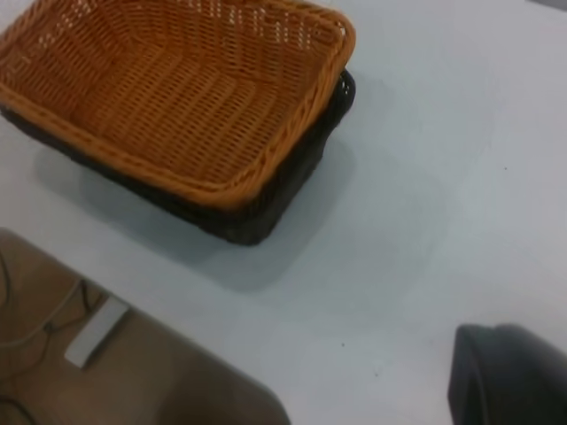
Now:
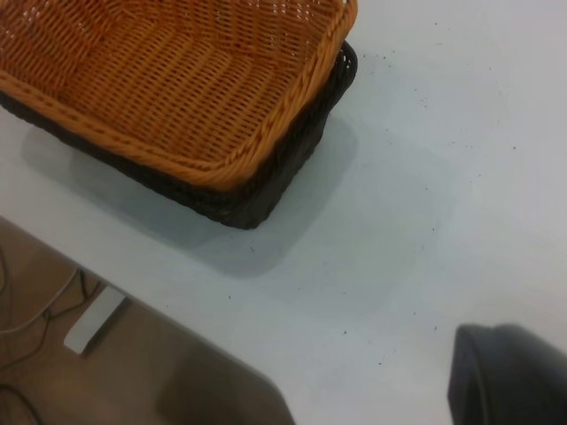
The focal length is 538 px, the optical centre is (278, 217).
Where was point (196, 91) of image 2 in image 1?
[202, 114]
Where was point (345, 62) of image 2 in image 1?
[344, 88]
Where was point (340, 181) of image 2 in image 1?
[339, 201]
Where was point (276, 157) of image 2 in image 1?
[279, 178]
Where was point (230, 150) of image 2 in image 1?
[235, 171]
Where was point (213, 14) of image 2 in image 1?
[218, 41]
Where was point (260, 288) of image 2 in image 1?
[261, 302]
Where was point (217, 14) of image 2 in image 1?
[223, 41]
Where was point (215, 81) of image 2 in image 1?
[221, 105]
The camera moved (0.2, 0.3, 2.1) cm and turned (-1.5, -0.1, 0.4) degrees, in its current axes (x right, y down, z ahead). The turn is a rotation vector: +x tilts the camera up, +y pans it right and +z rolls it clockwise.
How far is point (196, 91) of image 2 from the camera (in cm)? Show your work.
Match in image 1: (202, 114)
Lens distortion: small
Without the rotation = (202, 114) rotated by (1.5, 0.1, -0.4) degrees = (202, 100)
Disparity in y = 100 - 91 = 9 px, too small to triangulate
Depth by eye: about 49.2 cm
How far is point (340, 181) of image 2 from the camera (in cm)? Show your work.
Match in image 1: (339, 201)
Lens distortion: small
Without the rotation = (339, 201) rotated by (1.5, 0.1, -0.4) degrees = (340, 186)
Disparity in y = 186 - 181 = 5 px, too small to triangulate
Depth by eye: about 48.5 cm
